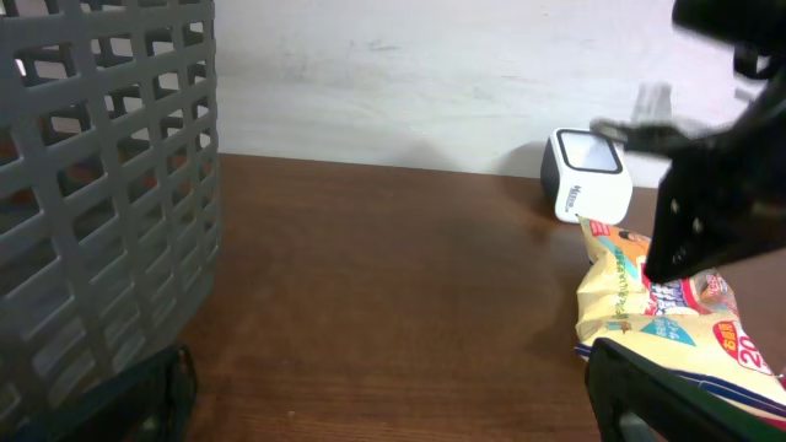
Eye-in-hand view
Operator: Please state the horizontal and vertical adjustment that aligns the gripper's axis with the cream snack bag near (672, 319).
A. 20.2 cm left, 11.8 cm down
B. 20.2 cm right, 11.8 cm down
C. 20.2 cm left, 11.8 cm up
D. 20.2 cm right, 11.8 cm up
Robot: B. 20.2 cm right, 11.8 cm down
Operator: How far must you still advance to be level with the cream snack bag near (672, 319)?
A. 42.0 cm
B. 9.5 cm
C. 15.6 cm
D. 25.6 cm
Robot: C. 15.6 cm
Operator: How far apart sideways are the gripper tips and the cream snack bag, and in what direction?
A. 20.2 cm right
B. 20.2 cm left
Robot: A. 20.2 cm right
